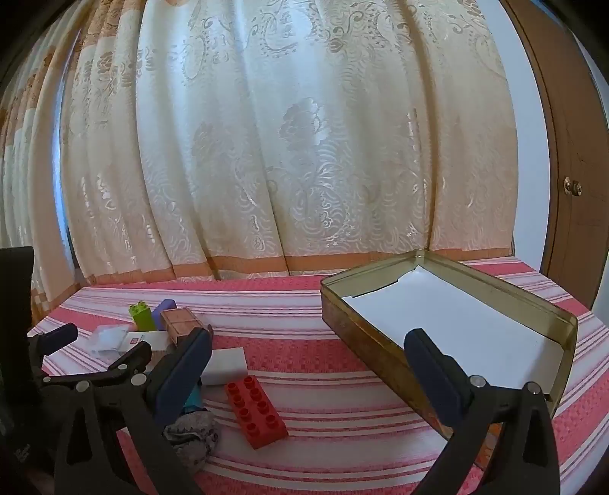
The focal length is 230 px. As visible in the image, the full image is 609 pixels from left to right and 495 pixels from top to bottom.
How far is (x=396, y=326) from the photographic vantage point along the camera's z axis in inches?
10.15

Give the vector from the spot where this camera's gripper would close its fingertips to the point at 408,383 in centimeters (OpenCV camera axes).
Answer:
(8.1, 6.1, 2.9)

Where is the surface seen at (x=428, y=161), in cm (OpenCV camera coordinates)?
(21.0, -17.5, 33.8)

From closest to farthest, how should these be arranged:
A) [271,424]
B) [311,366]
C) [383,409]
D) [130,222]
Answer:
1. [271,424]
2. [383,409]
3. [311,366]
4. [130,222]

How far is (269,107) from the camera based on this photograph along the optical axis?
1.080 ft

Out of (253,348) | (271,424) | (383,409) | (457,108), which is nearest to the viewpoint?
(271,424)

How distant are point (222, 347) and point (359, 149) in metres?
0.355

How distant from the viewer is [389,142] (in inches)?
13.37

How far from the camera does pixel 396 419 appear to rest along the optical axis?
151 mm

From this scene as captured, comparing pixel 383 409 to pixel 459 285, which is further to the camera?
pixel 459 285

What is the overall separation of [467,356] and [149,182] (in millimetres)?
542

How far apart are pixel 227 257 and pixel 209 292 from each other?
0.270ft

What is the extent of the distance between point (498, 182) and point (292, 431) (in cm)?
52.5

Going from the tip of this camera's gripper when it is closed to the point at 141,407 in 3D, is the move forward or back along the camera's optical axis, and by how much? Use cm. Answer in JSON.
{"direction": "back", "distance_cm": 8.2}

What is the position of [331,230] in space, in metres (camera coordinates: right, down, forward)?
(0.043, -0.054, 0.401)

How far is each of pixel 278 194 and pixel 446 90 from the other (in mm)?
360

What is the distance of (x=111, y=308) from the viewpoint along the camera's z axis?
350 mm

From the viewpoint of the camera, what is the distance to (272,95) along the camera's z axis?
31.7 centimetres

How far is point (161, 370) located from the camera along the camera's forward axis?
6.6 cm

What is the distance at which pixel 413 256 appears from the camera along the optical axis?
13.97 inches

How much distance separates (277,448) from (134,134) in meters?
0.529

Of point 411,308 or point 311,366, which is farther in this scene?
point 411,308

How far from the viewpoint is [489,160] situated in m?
0.314

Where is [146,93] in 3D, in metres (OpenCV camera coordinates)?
(-0.302, -0.316, 0.272)

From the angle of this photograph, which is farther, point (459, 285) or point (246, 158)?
point (246, 158)

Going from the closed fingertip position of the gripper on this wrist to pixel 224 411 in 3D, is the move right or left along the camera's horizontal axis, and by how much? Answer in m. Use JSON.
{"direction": "left", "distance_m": 0.075}

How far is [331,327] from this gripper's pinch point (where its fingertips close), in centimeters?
15.6
